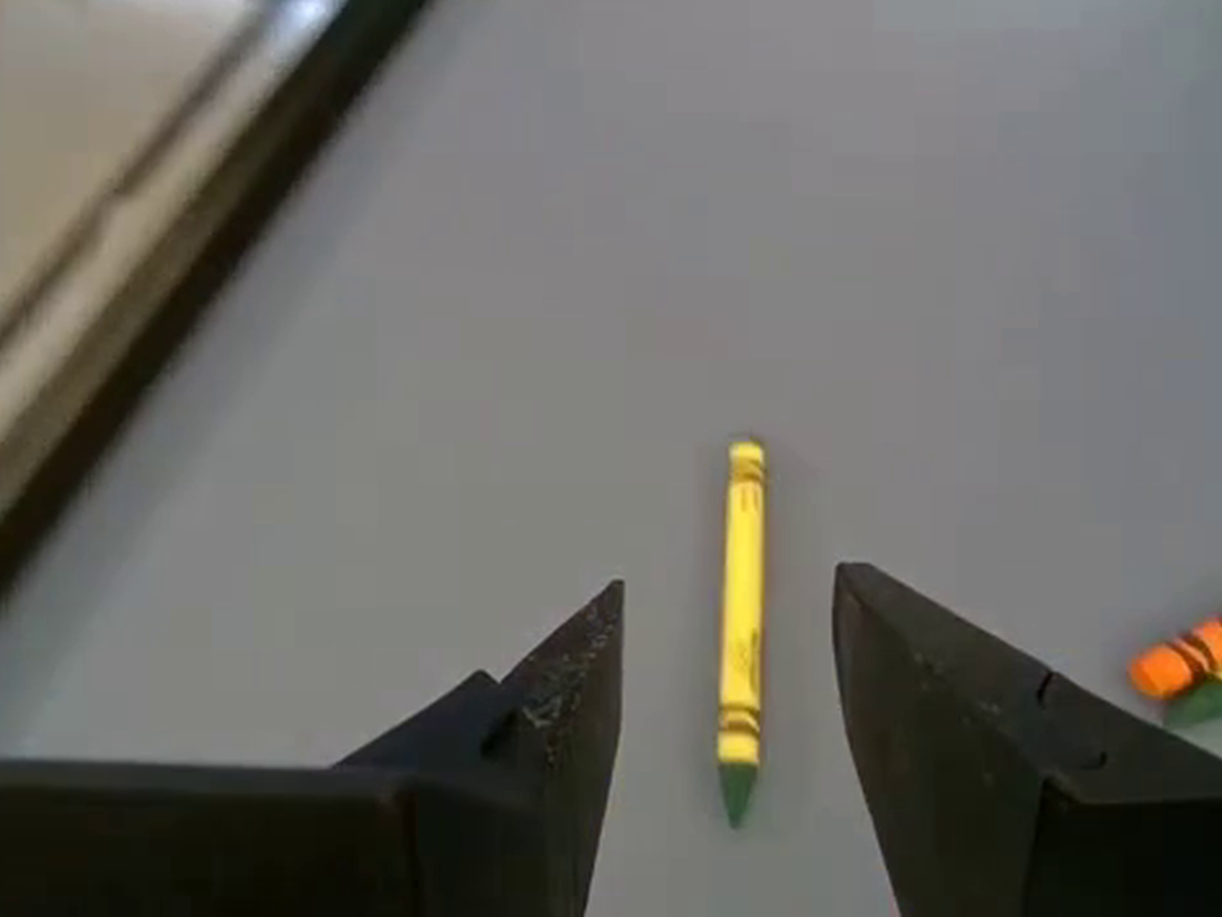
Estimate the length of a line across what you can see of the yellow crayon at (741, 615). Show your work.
True size ≈ 8.8 cm
Edges: (737, 825), (746, 443)
Size in pixels = √((746 − 737)² + (825 − 443)²) = 382 px
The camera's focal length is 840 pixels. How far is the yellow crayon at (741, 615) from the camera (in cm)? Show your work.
Distance = focal length × true size / size in pixels = 840 × 8.8 / 382 = 19.4 cm
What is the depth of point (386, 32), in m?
0.318
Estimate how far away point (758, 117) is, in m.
0.279
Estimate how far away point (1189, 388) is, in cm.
21.2
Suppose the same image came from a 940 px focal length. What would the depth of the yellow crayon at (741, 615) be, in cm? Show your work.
Distance = focal length × true size / size in pixels = 940 × 8.8 / 382 = 21.7 cm
